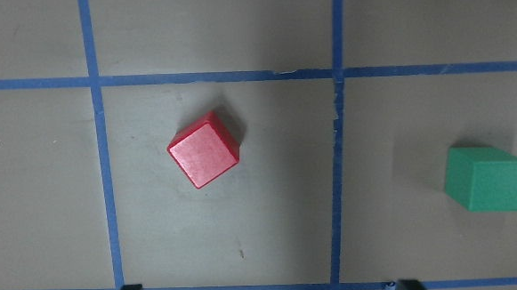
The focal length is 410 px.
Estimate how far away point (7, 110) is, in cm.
41.5
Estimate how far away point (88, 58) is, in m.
0.401
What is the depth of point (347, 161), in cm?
42.7
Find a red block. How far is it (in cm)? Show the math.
Pixel: (205, 150)
Opposite edges: (187, 127), (222, 172)
Span in pixels = √((222 − 187)² + (172 − 127)²) = 57 px
True span ≈ 5.2 cm
Distance from the camera = focal length × true span / span in pixels = 410 × 5.2 / 57 = 37.4 cm
